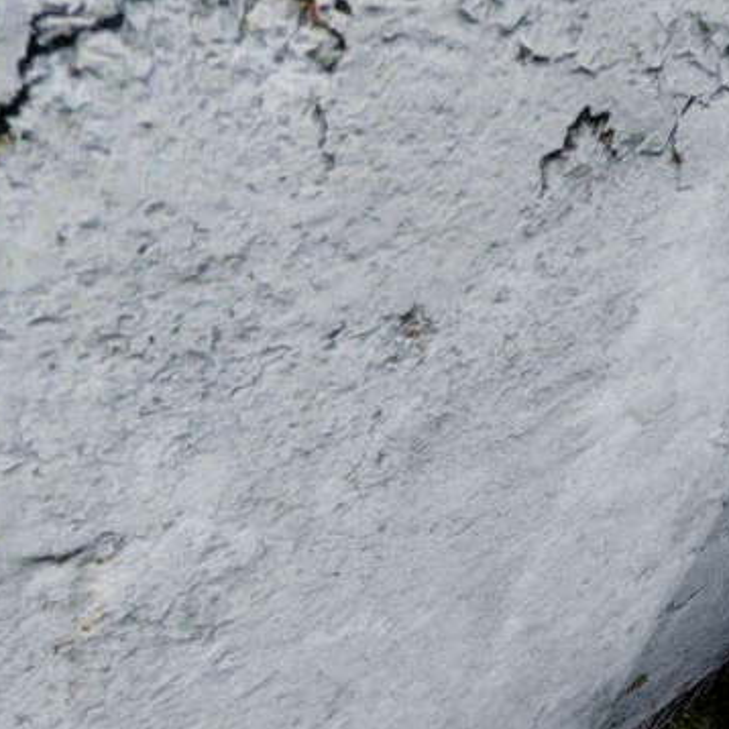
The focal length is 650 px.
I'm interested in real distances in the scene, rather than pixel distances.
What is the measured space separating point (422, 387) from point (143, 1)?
1.13 metres

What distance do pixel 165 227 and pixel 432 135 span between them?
1.92 ft

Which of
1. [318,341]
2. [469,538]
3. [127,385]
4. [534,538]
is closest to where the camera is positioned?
[127,385]

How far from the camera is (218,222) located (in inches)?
44.2

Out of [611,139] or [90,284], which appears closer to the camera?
[90,284]

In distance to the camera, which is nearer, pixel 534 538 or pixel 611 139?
pixel 611 139

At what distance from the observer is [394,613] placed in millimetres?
2251

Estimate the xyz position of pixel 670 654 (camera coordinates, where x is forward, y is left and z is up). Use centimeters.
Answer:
(504, -214, -204)

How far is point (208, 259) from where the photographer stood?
3.77 ft

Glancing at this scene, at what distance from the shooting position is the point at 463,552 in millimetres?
2329

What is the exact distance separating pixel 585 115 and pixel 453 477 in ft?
3.52

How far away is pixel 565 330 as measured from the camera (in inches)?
78.8

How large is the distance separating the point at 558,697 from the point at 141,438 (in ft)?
11.4

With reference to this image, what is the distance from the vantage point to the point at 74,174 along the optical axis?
0.93 m

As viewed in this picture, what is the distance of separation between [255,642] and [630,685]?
12.6ft

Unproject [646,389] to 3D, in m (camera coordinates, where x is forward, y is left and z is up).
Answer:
(2.55, -1.03, -0.08)

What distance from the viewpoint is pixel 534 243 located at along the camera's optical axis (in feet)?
5.58

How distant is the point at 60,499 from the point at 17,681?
485mm

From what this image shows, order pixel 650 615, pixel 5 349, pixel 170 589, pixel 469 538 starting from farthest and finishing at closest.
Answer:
pixel 650 615, pixel 469 538, pixel 170 589, pixel 5 349

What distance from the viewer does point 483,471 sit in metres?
2.13

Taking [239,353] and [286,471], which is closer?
[239,353]

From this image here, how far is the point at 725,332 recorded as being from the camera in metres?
2.72

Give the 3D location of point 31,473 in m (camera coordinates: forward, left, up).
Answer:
(1.15, 0.61, -0.20)
